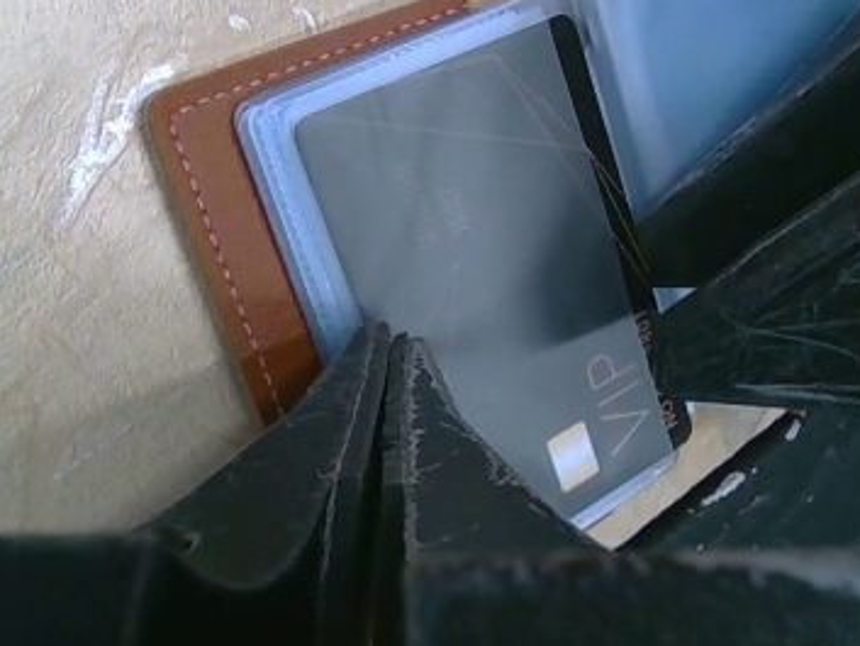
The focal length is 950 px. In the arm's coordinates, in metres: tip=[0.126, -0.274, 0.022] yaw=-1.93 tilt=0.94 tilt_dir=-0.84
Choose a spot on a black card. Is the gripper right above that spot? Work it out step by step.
Black card: at (476, 215)
Where the gripper would land: (354, 343)
Offset right in the image ≈ 0.018 m
Offset up in the image ≈ 0.022 m
Image right, in the arm's axes = (cos(yaw), sin(yaw)) = (cos(-1.93), sin(-1.93)) = (-0.352, -0.936)
Image up, in the arm's axes = (-sin(yaw), cos(yaw)) = (0.936, -0.352)
Move = offset right · image right + offset up · image up = 0.018 · (-0.352, -0.936) + 0.022 · (0.936, -0.352) = (0.014, -0.025) m
New position = tip + move = (0.126, -0.274) + (0.014, -0.025) = (0.140, -0.299) m
Length of the move = √(0.014² + (-0.025)²) = 0.029 m
Lined up (within 0.02 m)? 0.029 ≥ 0.02, so no
